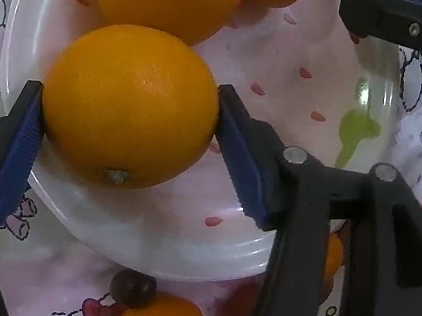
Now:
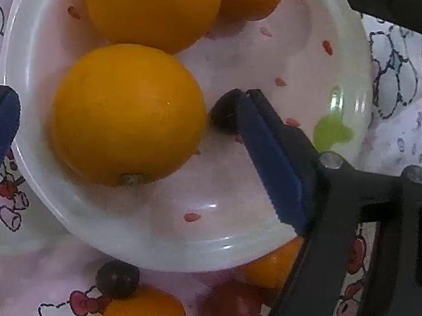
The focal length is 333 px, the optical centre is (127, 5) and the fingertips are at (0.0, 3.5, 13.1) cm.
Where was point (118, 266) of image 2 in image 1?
[132, 275]
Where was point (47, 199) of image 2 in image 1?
[54, 205]
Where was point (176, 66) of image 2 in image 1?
[191, 57]
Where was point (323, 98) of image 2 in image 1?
[349, 90]
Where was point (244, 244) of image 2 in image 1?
[269, 249]
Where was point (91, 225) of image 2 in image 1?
[100, 231]
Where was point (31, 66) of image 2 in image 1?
[36, 60]
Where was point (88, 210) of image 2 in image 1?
[97, 215]
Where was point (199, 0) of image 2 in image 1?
out of view
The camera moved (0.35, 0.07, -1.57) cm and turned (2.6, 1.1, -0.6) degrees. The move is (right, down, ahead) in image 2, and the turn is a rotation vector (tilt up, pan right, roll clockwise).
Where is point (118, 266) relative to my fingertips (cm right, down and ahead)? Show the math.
Match in image 1: (132, 275)
Lens distortion: too large to triangulate
Depth ≈ 12.5 cm
Right of the camera ≈ -0.4 cm
Down from the camera ≈ 12.7 cm
Offset = (right, down, depth) - fingertips = (-0.4, 12.7, 12.5) - (0.0, 3.5, 13.1) = (-0.4, 9.2, -0.6) cm
Between the fingers? no
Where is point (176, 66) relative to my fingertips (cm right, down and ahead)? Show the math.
Match in image 1: (191, 57)
Lens distortion: small
Without the rotation = (191, 57) rotated by (-2.6, -1.1, 0.6) degrees = (184, 73)
Shift in x = 184 - 176 = 8 px, too small to triangulate
Depth ≈ 12.3 cm
Right of the camera = (x - centre x) × depth / focal length = (176 - 127) × 12.3 / 333 = 1.8 cm
Down from the camera = (y - centre y) × depth / focal length = (66 - 5) × 12.3 / 333 = 2.3 cm
Offset = (right, down, depth) - fingertips = (1.8, 2.3, 12.3) - (0.0, 3.5, 13.1) = (1.8, -1.2, -0.8) cm
Between the fingers? maybe
